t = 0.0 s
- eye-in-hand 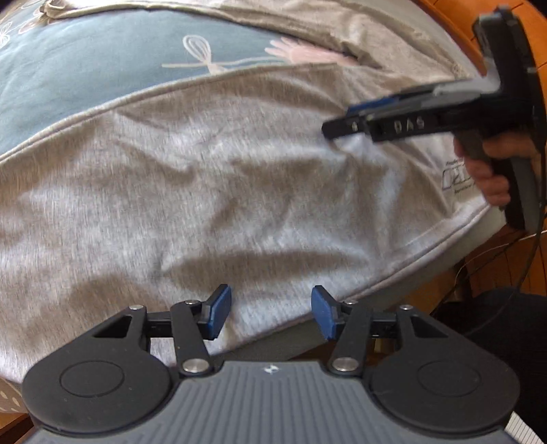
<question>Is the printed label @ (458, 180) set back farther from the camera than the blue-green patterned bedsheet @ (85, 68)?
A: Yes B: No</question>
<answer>A: Yes</answer>
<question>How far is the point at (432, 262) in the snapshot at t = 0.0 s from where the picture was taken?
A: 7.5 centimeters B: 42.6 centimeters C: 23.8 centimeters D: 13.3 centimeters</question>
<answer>C: 23.8 centimeters</answer>
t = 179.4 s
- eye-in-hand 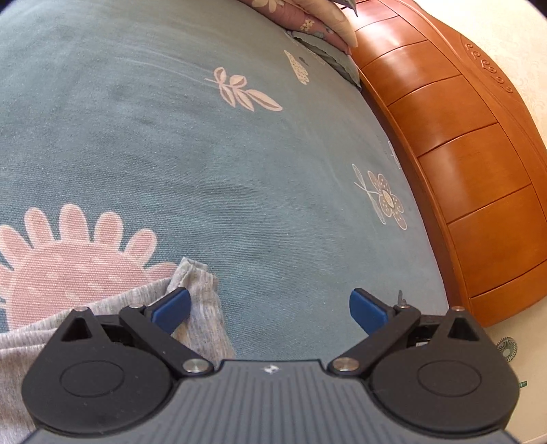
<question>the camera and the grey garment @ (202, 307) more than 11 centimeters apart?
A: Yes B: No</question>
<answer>A: Yes</answer>
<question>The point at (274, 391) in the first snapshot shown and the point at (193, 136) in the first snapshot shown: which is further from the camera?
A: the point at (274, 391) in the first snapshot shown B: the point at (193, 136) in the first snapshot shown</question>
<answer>B: the point at (193, 136) in the first snapshot shown</answer>
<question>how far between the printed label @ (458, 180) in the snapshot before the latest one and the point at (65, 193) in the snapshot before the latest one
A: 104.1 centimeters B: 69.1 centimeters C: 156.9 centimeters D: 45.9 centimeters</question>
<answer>D: 45.9 centimeters</answer>
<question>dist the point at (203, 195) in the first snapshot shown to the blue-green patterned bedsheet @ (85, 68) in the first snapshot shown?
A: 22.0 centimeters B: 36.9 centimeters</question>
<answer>A: 22.0 centimeters</answer>
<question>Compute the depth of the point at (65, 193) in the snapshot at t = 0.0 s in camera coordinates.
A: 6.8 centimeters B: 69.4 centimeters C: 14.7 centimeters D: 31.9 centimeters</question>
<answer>C: 14.7 centimeters</answer>
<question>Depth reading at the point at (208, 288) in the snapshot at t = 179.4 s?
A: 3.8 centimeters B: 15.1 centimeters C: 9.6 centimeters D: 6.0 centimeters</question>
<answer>B: 15.1 centimeters</answer>
